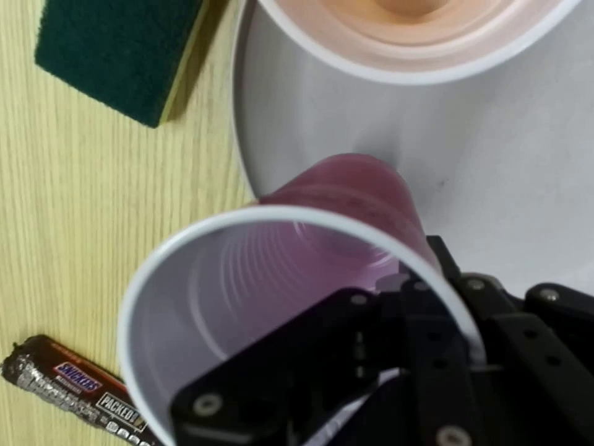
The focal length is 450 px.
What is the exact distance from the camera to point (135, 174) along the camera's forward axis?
0.281m

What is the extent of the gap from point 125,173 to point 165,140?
3.5cm

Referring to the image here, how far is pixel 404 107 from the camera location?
9.05 inches

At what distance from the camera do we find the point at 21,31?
0.871 ft

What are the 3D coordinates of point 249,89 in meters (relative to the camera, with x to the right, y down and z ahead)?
(-0.024, -0.068, 0.236)

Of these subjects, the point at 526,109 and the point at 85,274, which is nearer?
the point at 526,109

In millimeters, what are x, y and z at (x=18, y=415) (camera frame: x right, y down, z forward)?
(-219, 152, 382)

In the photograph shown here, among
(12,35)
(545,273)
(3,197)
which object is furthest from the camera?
(3,197)

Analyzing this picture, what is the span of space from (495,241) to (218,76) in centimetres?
17.6

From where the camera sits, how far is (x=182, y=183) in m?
0.276

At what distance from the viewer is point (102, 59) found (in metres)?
0.243

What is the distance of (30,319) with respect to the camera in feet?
1.121

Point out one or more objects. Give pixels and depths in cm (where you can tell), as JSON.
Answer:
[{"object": "purple cup", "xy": [287, 264]}, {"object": "orange cup", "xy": [419, 50]}, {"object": "bar", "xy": [77, 390], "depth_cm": 32.6}, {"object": "plate", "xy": [547, 173], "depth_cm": 22.5}, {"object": "sponge", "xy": [113, 56], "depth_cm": 24.1}]

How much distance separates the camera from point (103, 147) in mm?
280

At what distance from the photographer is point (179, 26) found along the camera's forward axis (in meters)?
0.229

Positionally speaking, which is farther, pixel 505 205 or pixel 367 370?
pixel 505 205

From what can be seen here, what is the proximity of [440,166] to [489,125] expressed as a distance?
32 mm

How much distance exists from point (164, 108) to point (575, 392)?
0.230 m
